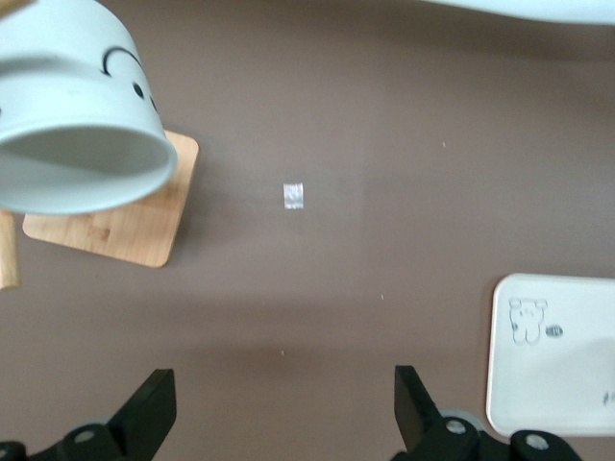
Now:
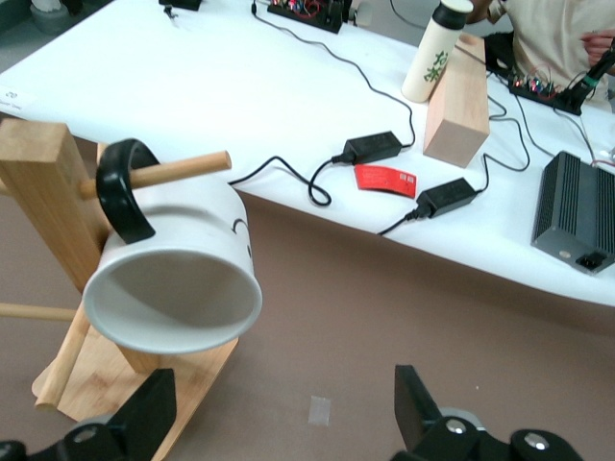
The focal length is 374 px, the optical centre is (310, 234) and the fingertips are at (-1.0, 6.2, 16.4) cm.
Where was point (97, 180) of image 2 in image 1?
out of view
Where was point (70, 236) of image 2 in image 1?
out of view
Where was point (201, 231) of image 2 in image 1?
[58, 92]
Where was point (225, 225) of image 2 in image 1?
[89, 68]
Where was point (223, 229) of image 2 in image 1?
[88, 75]
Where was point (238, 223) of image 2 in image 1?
[111, 55]
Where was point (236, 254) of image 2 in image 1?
[117, 108]
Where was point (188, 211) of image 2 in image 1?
[31, 64]
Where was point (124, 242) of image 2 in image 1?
out of view
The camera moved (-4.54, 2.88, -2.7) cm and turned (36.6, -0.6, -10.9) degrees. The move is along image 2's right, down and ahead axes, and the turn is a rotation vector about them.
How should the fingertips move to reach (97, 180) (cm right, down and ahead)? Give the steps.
Match in image 1: out of view, so can't triangulate
Depth ≈ 17.5 cm
Right of the camera ≈ -10.1 cm
Down from the camera ≈ -2.6 cm
From the fingertips = (right, down, depth) − fingertips = (-10.1, -2.6, 17.5) − (-1.0, 6.2, 16.4) = (-9.1, -8.8, 1.1) cm
Would the fingertips close on that exact spot? no
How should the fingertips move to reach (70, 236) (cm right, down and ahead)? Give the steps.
Match in image 1: out of view, so can't triangulate
Depth ≈ 19.8 cm
Right of the camera ≈ -12.9 cm
Down from the camera ≈ 0.1 cm
From the fingertips = (right, down, depth) − fingertips = (-12.9, 0.1, 19.8) − (-1.0, 6.2, 16.4) = (-11.9, -6.1, 3.4) cm
Would the fingertips close on that exact spot? no
